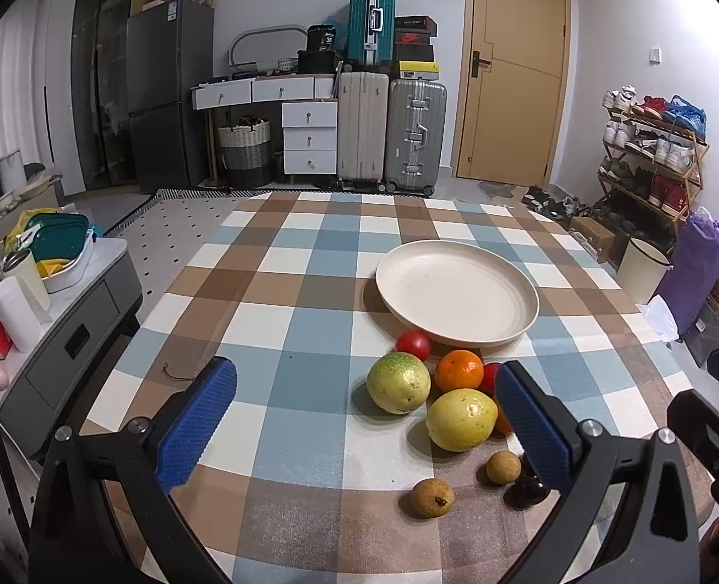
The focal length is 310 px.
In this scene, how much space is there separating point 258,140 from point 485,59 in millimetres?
1770

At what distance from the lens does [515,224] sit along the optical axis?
56.4cm

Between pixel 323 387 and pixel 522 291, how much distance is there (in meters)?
0.269

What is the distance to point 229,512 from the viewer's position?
0.523ft

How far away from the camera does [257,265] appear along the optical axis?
1.320 feet

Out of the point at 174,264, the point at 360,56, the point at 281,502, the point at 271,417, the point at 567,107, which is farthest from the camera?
the point at 567,107

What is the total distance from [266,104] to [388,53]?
0.926m

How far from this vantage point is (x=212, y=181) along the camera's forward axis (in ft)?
6.546

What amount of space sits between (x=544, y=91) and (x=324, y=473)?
2781 millimetres

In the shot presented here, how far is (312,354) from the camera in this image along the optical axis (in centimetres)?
28.7

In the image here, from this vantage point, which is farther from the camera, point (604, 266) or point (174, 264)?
point (604, 266)

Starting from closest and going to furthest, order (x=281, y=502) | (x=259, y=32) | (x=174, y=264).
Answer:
(x=281, y=502) < (x=174, y=264) < (x=259, y=32)

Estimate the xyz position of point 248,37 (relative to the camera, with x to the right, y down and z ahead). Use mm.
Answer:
(-837, -1853, 1596)

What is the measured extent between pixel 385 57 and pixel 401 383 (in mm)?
1913

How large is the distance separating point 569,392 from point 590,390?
30 mm

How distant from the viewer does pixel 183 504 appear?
0.512 ft

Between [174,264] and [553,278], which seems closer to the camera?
[553,278]

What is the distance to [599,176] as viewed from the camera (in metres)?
1.351

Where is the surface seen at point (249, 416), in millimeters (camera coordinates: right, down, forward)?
(-89, 102, 227)

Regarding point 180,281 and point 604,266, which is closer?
point 180,281

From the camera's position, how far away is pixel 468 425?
186mm

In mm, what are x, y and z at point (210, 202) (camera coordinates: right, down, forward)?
(-931, -540, 1715)

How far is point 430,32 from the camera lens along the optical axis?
1400 mm
